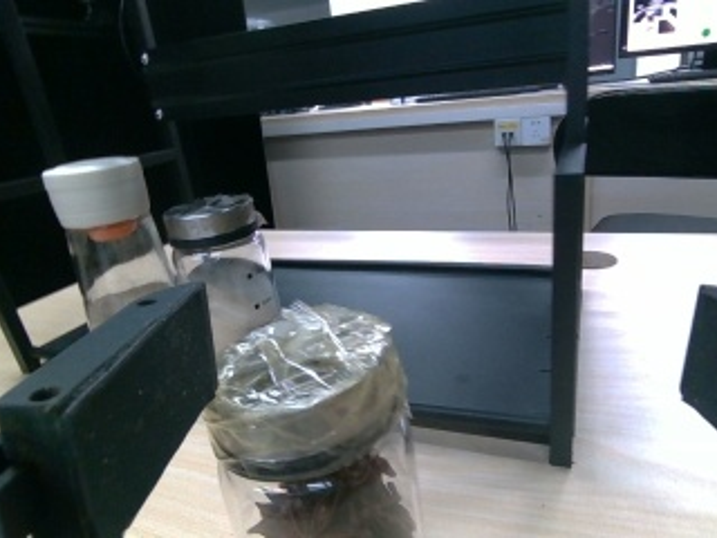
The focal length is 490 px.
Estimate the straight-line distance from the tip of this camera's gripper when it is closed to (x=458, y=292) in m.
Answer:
0.32

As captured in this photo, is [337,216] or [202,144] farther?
[337,216]

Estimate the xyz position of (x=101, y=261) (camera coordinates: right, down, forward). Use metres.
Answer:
(-0.175, -0.005, 0.351)

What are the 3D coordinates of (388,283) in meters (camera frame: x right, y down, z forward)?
(0.030, 0.014, 0.463)

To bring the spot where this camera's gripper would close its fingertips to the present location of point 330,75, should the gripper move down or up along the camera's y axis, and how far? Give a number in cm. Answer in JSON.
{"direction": "up", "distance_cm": 17.2}

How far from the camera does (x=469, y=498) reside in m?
0.22

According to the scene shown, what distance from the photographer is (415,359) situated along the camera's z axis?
32.3 centimetres

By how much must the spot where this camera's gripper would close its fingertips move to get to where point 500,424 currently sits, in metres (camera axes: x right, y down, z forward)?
(0.055, 0.074, 0.136)

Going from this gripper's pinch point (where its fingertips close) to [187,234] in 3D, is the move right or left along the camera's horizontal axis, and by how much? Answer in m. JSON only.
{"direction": "left", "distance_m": 0.126}

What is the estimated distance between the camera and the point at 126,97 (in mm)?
1651

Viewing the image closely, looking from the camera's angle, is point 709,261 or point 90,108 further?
point 90,108

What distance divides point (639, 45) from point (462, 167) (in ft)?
2.54

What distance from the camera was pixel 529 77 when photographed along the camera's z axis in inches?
13.59

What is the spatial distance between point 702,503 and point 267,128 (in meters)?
2.08

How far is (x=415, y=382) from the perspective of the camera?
11.71 inches

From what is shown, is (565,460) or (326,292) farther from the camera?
(326,292)

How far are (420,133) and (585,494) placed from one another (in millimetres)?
1730

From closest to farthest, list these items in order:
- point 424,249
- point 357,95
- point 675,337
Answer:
point 675,337 → point 357,95 → point 424,249

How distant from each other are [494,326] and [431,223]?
1.60m

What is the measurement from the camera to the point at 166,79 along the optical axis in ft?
1.65

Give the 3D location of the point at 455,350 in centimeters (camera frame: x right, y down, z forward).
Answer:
(6.6, 5.5, 32.6)

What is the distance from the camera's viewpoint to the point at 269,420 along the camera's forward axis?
0.423 ft

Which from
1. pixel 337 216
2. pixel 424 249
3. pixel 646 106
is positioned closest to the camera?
pixel 424 249

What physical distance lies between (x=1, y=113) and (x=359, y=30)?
131.3 cm

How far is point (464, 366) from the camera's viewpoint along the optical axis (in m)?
0.30

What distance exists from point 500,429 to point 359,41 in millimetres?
314

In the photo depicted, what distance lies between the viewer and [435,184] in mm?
1868
